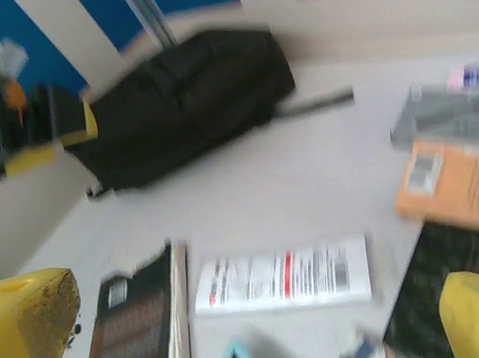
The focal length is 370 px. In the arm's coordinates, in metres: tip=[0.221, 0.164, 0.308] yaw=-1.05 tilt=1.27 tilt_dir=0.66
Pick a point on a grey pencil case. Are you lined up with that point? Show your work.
Grey pencil case: at (467, 113)
Where the gripper would land if lowered vertically: below the picture
Gap right in the picture ~ 0.155 m
Gap up in the picture ~ 0.308 m
Picture right, in the arm's axes = (cos(yaw), sin(yaw)) = (cos(-1.05), sin(-1.05)) = (0.498, -0.867)
Picture up, in the arm's axes = (-sin(yaw), cos(yaw)) = (0.867, 0.498)
Move = gap right * picture right + gap up * picture up = 0.155 * (0.498, -0.867) + 0.308 * (0.867, 0.498) = (0.344, 0.019) m
Target = tip + move = (0.221, 0.164) + (0.344, 0.019) = (0.565, 0.183) m
Length of the move = sqrt(0.344**2 + 0.019**2) = 0.345 m
Lined up (within 0.02 m)? 0.345 >= 0.02, so no
